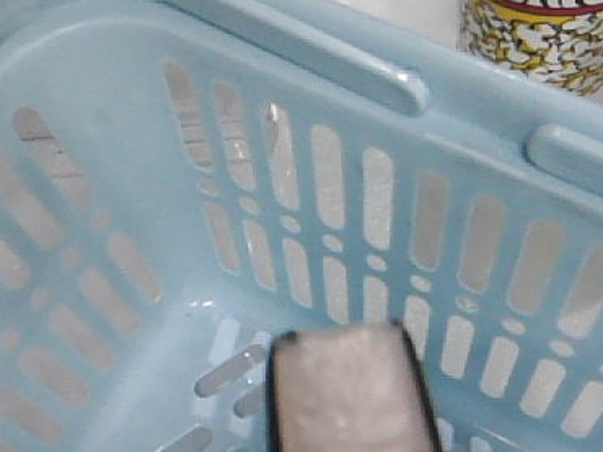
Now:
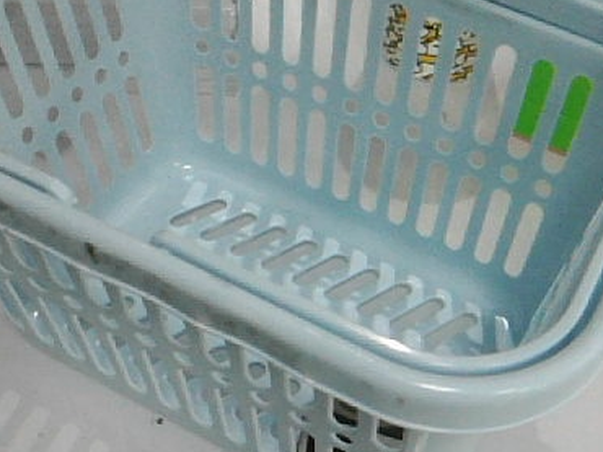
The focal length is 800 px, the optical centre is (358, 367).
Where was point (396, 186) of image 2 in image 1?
[491, 364]
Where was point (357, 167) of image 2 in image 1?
[434, 336]
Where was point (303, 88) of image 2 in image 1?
[353, 253]
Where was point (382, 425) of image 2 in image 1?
out of view
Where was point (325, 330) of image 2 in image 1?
out of view
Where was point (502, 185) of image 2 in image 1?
out of view
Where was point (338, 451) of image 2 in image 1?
out of view
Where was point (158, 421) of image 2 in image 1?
out of view
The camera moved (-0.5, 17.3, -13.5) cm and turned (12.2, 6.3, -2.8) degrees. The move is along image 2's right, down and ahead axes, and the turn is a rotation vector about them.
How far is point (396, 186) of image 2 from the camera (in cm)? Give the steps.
Same point in image 1: (491, 364)
Lens distortion: small
Corrected for the turn = (491, 364) rotated by (-12.2, -6.3, 2.8) degrees = (399, 540)
Shift in y = 540 - 186 = 354 px
Pixels from centre = 540 - 367 = 173 px
Depth = (focal length * move down - pixels from centre * move ahead) / shift = (800 * 17.3 - 173 * (-13.5)) / 354 = (13840 - (-2335.5)) / 354 = 16175.5 / 354 = 45.7 cm
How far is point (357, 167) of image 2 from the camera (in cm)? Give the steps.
Same point in image 1: (434, 336)
Lens distortion: small
Corrected for the turn = (434, 336) rotated by (-12.2, -6.3, 2.8) degrees = (343, 509)
Shift in y = 509 - 167 = 342 px
Pixels from centre = 509 - 367 = 142 px
Depth = (focal length * move down - pixels from centre * move ahead) / shift = (800 * 17.3 - 142 * (-13.5)) / 342 = (13840 - (-1917)) / 342 = 15757 / 342 = 46.1 cm
